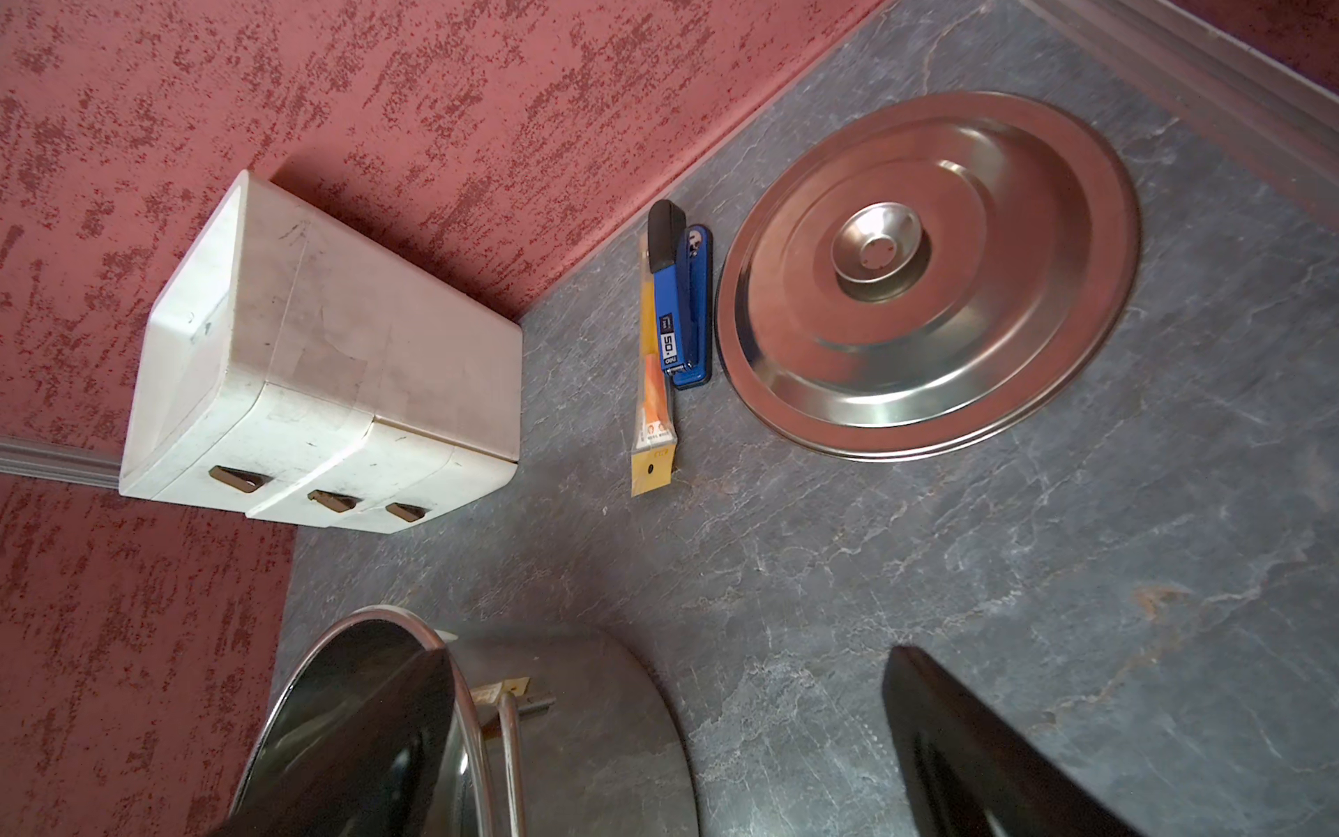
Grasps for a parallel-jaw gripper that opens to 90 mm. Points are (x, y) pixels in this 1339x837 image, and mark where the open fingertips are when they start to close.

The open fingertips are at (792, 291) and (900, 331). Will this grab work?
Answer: No

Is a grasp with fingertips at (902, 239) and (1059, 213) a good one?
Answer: No

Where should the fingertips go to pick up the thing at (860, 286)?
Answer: [[819, 276], [949, 227]]

